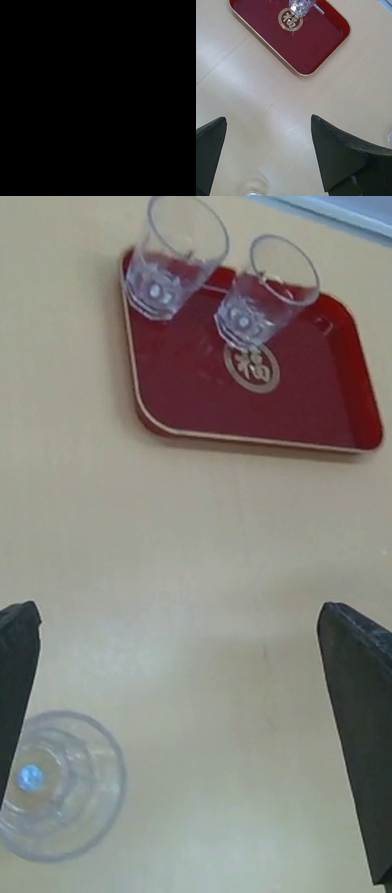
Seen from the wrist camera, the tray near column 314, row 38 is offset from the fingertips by 95 millimeters to the right.
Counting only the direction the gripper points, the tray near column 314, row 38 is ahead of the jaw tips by 249 millimeters.
